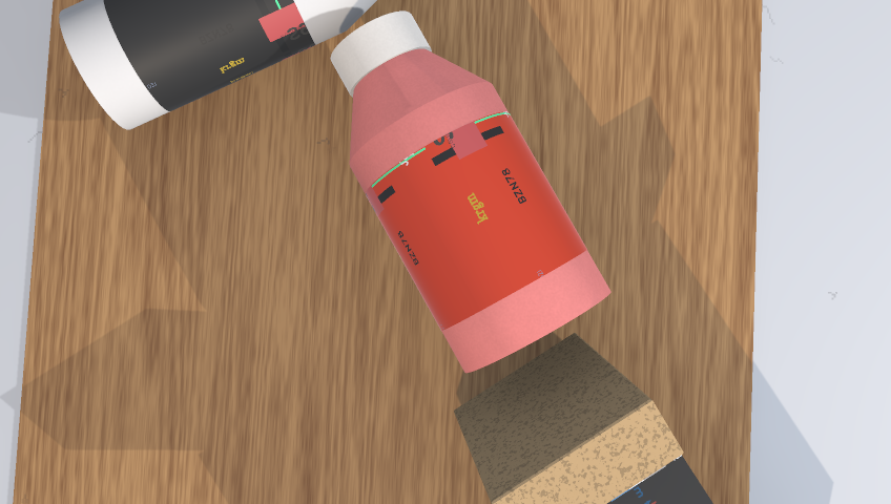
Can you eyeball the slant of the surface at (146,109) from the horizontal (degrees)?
78 deg.

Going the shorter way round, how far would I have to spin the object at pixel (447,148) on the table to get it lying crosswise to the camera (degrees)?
61 deg.

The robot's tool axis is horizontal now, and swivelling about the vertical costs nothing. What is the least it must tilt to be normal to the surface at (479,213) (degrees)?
90 deg.

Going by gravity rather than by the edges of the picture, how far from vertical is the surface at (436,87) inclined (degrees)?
54 deg.

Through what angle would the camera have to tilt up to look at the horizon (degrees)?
86 deg.

